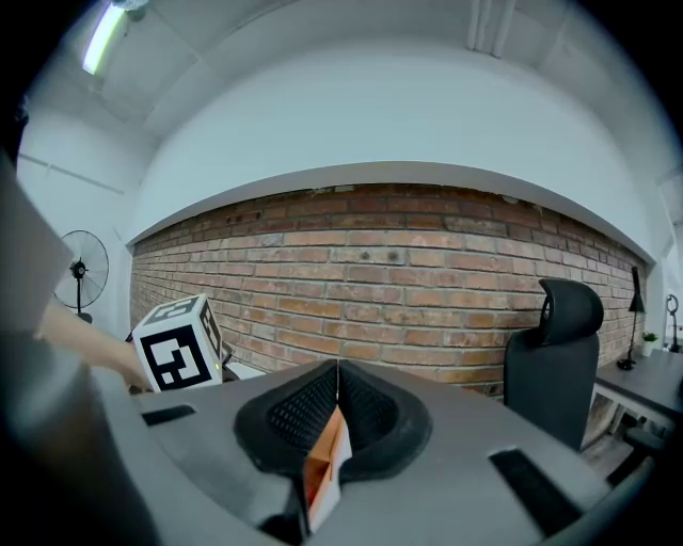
- closer to camera: the spot at pixel (237, 341) or the brick wall at (406, 288)?
- the brick wall at (406, 288)
- Under 70 cm from the camera, the spot at pixel (473, 369)?
- yes
- Distance of the spot at pixel (478, 186) from the lens?
- 35.2 cm
- Find the depth of the spot at pixel (375, 257).
- 47.0 cm
- How far is the spot at pixel (399, 288) from where the picture was taken?
- 44.5 cm
- depth from camera for the spot at pixel (362, 175)
- 41.6 cm
